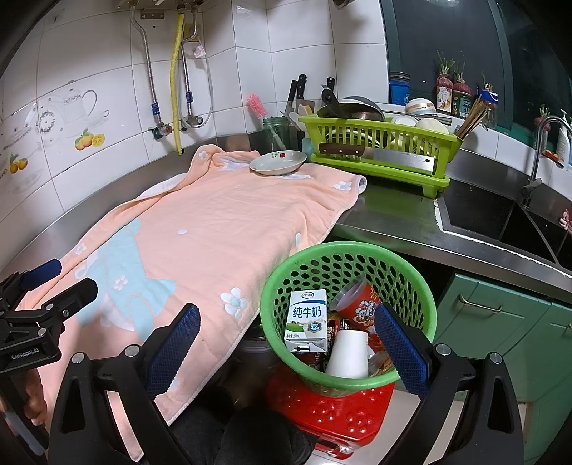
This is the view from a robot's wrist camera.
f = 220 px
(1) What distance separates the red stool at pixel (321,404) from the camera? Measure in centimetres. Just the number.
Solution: 38.1
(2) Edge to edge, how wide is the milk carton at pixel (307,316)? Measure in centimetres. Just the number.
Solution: 6.4
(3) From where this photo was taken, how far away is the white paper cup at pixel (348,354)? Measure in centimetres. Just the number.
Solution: 29.2
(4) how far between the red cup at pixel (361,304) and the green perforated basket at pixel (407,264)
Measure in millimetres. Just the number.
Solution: 110
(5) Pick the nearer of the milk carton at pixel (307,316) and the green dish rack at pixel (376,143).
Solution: milk carton
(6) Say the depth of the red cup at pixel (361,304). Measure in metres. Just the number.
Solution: 0.351
